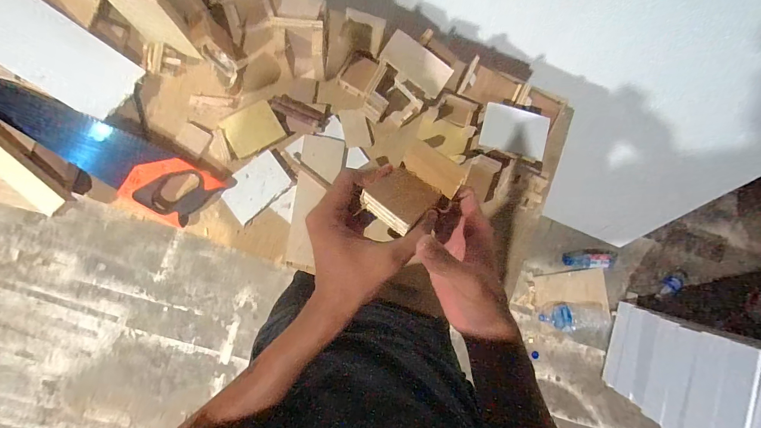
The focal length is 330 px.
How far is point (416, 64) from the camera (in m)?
0.624
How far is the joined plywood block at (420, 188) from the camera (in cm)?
29.1
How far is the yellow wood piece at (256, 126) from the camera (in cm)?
64.0
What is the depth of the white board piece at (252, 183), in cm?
64.2
